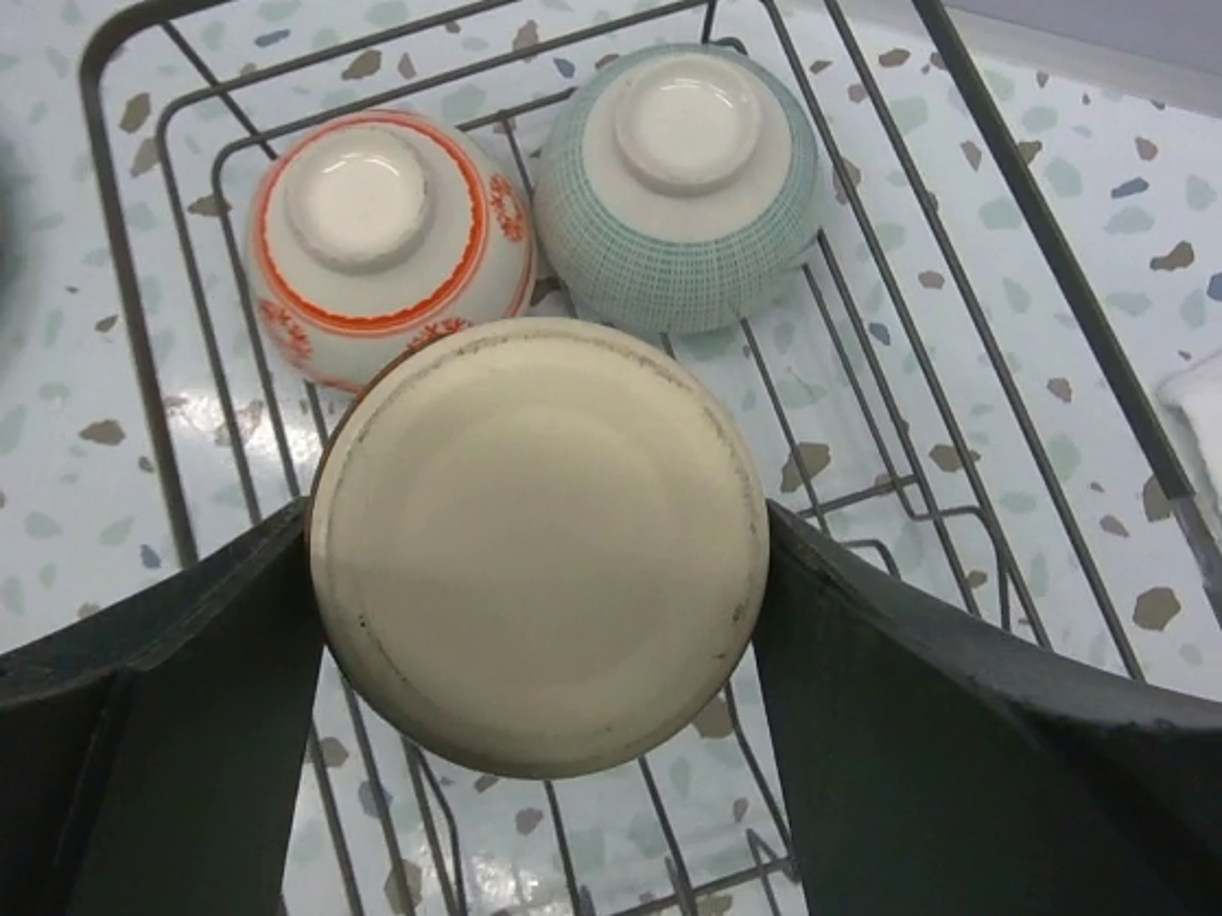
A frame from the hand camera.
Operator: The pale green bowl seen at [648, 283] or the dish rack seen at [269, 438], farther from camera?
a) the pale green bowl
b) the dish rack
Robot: b
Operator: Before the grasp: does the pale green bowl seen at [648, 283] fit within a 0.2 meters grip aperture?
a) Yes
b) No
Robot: a
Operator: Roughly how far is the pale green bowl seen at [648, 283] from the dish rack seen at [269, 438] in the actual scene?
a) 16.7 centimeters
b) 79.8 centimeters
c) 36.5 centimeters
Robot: a
